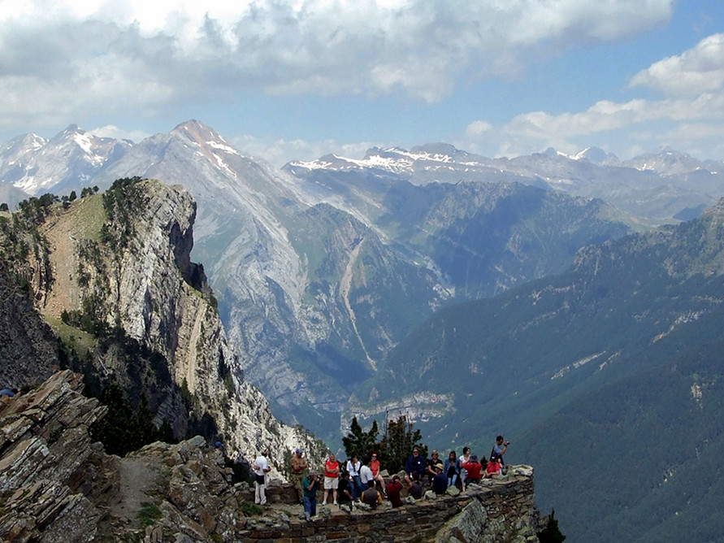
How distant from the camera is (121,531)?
31.9 meters

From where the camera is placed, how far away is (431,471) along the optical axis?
134 feet

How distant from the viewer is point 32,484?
98.5 feet

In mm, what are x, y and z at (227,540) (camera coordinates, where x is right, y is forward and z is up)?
(-6040, 35724, -12099)

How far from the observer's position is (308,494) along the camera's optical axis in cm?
3729

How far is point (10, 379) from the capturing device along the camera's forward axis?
6759cm

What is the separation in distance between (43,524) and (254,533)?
10.6 metres

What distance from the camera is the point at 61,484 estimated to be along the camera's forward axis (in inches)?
1214

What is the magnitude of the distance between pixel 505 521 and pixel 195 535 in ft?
51.1

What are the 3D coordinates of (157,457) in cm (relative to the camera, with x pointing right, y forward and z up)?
(-1091, 4221, -989)

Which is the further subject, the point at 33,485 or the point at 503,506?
the point at 503,506

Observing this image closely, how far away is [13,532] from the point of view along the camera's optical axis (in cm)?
2768

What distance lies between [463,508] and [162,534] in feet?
47.2

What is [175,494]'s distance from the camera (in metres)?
36.3

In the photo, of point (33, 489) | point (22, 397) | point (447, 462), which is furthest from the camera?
point (447, 462)

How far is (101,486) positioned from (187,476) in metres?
4.76

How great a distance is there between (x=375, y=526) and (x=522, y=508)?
828cm

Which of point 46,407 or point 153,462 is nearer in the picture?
point 46,407

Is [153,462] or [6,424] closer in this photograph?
[6,424]

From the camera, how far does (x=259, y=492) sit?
4030 cm

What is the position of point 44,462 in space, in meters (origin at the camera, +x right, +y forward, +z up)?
(-12.73, 31.71, -7.64)

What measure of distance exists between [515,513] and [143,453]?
2044 cm

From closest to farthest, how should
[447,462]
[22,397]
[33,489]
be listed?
[33,489], [22,397], [447,462]
